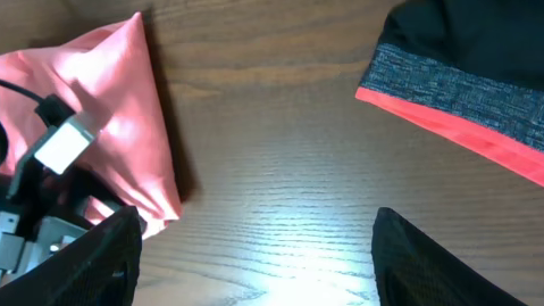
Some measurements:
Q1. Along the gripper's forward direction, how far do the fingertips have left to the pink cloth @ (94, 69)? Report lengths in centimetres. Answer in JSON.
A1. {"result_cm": 24.8}

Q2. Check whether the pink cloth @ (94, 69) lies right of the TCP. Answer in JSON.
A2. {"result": false}

